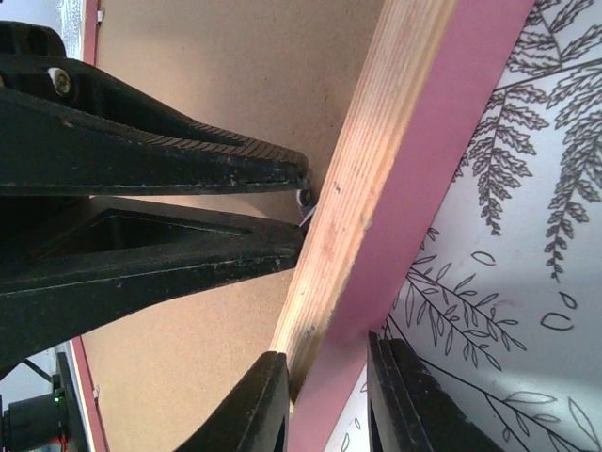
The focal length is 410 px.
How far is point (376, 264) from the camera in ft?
0.275

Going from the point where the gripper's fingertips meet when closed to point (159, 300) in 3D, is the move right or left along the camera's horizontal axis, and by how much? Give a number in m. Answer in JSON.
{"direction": "left", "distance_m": 0.037}

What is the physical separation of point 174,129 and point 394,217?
6.1 centimetres

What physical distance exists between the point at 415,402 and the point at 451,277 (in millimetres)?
31

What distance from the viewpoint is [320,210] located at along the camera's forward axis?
8.5 centimetres

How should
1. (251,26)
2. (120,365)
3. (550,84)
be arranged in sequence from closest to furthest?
1. (550,84)
2. (251,26)
3. (120,365)

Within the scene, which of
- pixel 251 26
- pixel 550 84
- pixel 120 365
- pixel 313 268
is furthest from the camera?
pixel 120 365

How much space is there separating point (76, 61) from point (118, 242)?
5.0 centimetres

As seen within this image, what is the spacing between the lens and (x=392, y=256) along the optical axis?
85mm

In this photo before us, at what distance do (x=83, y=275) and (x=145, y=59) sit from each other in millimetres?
190

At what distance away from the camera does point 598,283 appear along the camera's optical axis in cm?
6.1

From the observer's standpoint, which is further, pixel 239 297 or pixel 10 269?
pixel 239 297

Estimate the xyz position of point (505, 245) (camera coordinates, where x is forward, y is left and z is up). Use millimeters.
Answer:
(74, -38, -4)

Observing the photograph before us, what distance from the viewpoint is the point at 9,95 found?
69 mm

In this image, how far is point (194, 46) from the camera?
18.2 centimetres

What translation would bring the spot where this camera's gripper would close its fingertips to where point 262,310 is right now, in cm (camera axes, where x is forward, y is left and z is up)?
(4.6, 2.0, 0.6)

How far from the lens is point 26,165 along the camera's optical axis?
71 mm

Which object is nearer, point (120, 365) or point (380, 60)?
point (380, 60)

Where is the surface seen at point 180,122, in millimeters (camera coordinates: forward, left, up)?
(103, 30, 26)

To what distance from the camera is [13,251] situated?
95 mm

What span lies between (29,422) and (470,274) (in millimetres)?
602

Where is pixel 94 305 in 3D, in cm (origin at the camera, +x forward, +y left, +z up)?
(8.4, 4.2, -1.6)

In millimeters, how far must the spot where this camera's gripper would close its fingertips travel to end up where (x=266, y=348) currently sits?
47

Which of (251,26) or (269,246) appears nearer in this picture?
(269,246)

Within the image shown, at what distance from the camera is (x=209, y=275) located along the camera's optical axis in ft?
0.291

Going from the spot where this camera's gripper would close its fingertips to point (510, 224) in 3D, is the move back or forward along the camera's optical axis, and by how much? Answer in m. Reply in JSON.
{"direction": "back", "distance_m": 0.022}

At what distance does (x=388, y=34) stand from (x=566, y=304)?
5.5 centimetres
